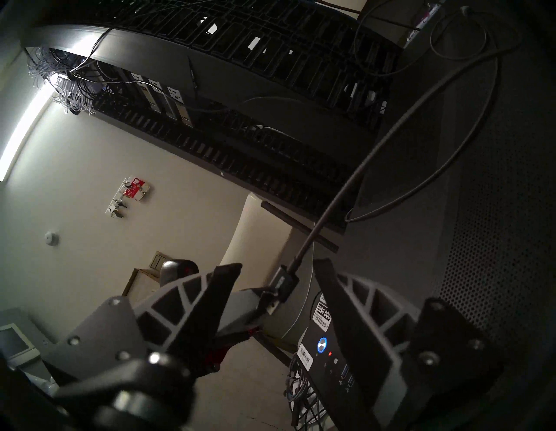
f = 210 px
- Say whether the spot at pixel (261, 274) is located less than 120 cm from the camera that shot this. (Y/N)
- Y
- distance camera the USB plug at (283, 285)
- 12.7 cm
- In this image, is the spot at pixel (167, 307) over 10 cm away from the camera? (Y/N)
- N
- Compute the depth of the spot at pixel (285, 131) in camera coordinates.
- 49.5 cm
- I'm wondering how far the USB plug at (283, 285) is from the spot at pixel (204, 171).
- 110.3 cm
